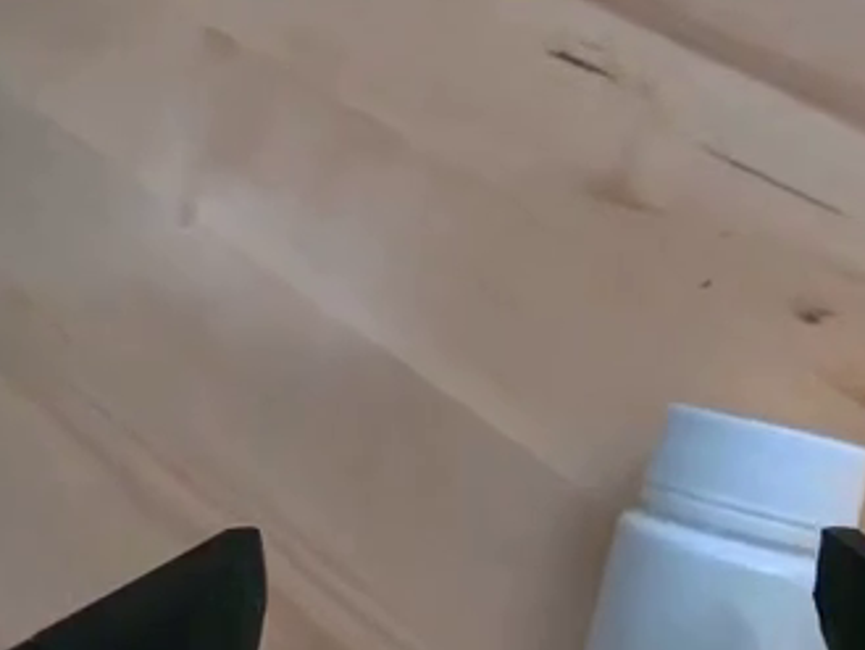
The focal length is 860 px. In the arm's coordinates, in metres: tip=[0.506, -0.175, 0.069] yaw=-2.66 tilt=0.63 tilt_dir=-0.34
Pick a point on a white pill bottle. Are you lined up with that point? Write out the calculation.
White pill bottle: pixel (716, 630)
Going straight down, the gripper lands at: (632, 543)
Gap right in the image ≈ 0.015 m
Gap up in the image ≈ -0.012 m
Image right, in the arm's axes = (cos(yaw), sin(yaw)) = (cos(-2.66), sin(-2.66)) = (-0.886, -0.463)
Image up, in the arm's axes = (-sin(yaw), cos(yaw)) = (0.463, -0.886)
Move = gap right · image right + gap up · image up = 0.015 · (-0.886, -0.463) + (-0.012) · (0.463, -0.886) = (-0.019, 0.004) m
Target = tip + move = (0.506, -0.175) + (-0.019, 0.004) = (0.487, -0.171) m
Length of the move = √((-0.019)² + 0.004²) = 0.019 m
Lined up (within 0.02 m)? 0.019 < 0.02, so yes
